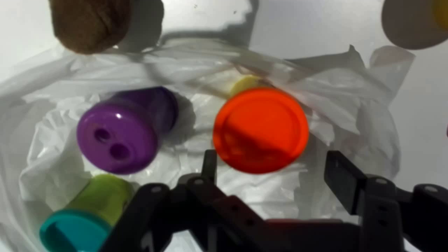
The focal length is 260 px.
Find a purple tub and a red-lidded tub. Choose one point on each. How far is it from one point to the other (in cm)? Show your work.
Purple tub: pixel (117, 138), depth ≈ 13.9 cm
Red-lidded tub: pixel (260, 130), depth ≈ 13.7 cm
Difference across the image ≈ 7.8 cm
Depth difference = 13.9 − 13.7 = 0.2 cm
Distance = √(difference across the image² + depth difference²) = √(7.8² + 0.2²) = 7.8 cm
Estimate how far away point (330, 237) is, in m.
0.088
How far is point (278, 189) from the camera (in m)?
0.218
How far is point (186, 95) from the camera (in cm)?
18.8
